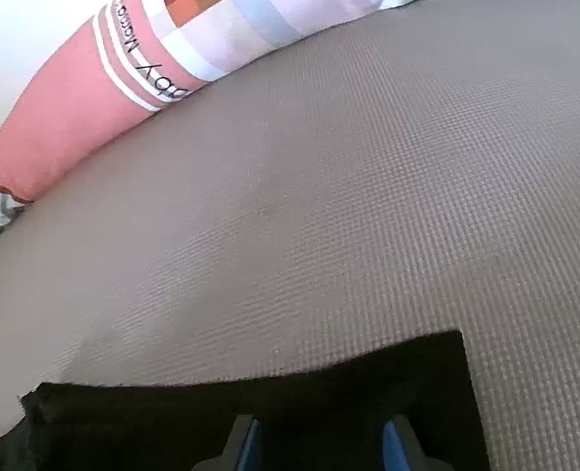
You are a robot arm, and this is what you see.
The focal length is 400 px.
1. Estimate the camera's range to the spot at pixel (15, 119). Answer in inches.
18.5 in
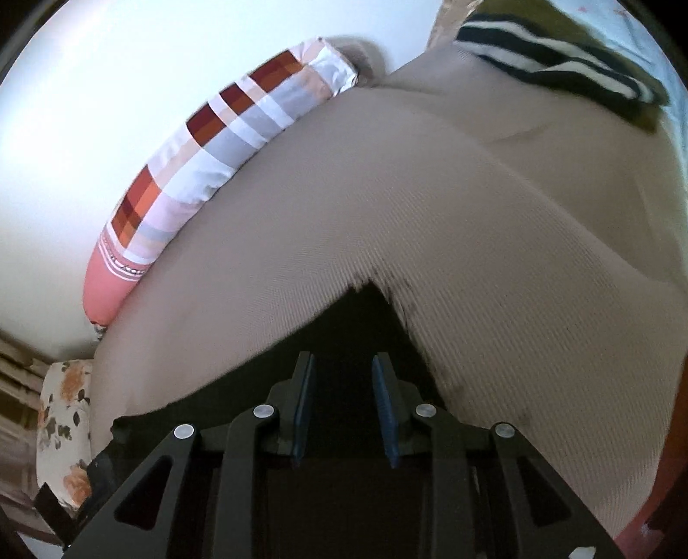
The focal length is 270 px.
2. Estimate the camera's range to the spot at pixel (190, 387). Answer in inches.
9.1 in
